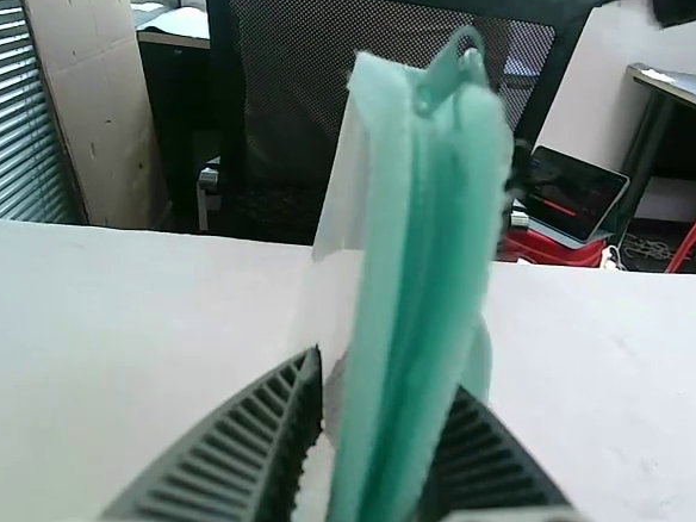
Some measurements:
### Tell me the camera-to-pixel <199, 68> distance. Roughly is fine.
123 centimetres

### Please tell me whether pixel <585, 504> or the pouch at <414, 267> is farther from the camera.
pixel <585, 504>

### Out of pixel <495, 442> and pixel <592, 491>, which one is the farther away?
pixel <592, 491>

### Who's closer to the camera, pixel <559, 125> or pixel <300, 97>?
pixel <300, 97>

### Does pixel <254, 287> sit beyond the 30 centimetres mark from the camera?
yes

